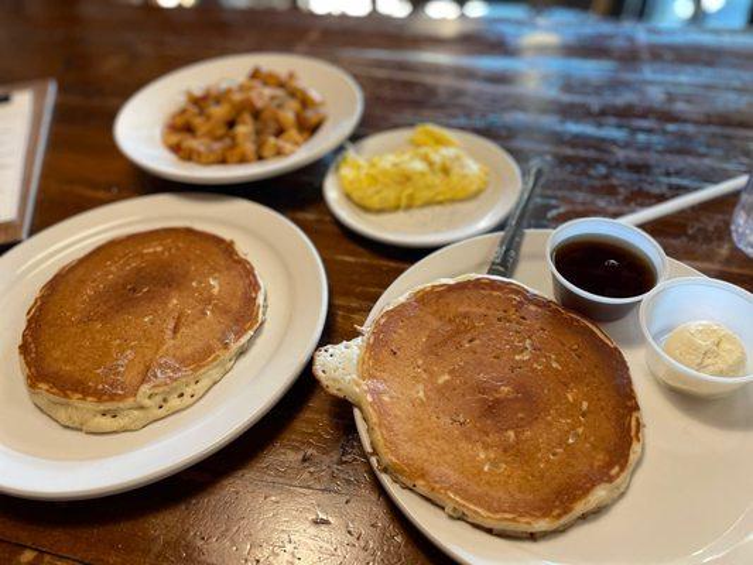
1. How far does the camera sit from the silver utensil, in cm? No need to be exact. Format: JSON
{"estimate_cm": 60}
2. Compute the depth of the pancake at 492,403 in camera coordinates. Answer in cm. No need to be exact. Format: JSON
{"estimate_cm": 50}
3. Tell me if the small white ramekin at 612,233 is nearer to the camera than 100 centimeters. Format: JSON
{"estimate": true}
4. i need the depth for the spot at pixel 256,401
Answer in cm. No need to be exact. Format: JSON
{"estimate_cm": 52}
